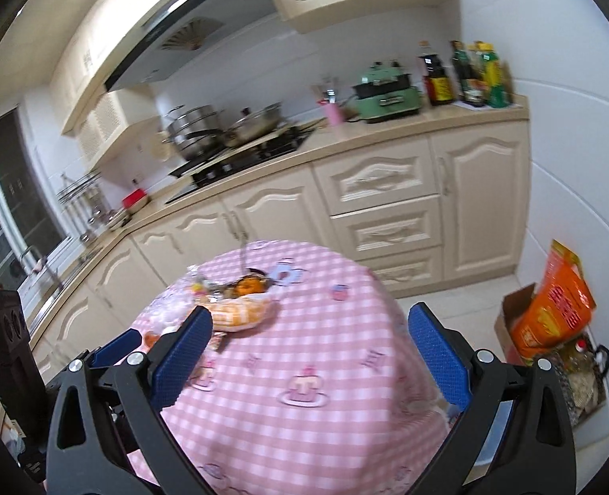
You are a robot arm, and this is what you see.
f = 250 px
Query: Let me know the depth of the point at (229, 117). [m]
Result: Estimated at 1.275 m.
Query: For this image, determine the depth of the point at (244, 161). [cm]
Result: The point at (244, 161) sits about 104.4 cm away.
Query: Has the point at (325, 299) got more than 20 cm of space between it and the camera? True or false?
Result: true
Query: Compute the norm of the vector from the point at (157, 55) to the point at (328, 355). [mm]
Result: Estimated: 1430 mm.
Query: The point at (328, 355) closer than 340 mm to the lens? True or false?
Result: true
